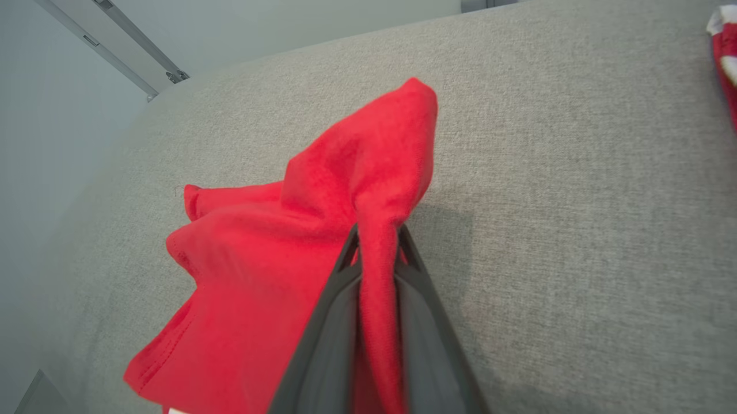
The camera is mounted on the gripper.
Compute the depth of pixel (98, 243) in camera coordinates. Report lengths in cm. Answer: 31.3 cm.
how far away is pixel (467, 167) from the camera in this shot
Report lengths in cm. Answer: 17.4 cm.
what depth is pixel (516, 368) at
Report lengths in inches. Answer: 4.8 in.
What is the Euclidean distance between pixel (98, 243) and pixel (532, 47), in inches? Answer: 18.7 in.
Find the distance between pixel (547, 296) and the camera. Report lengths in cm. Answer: 12.9 cm.
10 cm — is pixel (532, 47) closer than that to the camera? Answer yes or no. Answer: No.
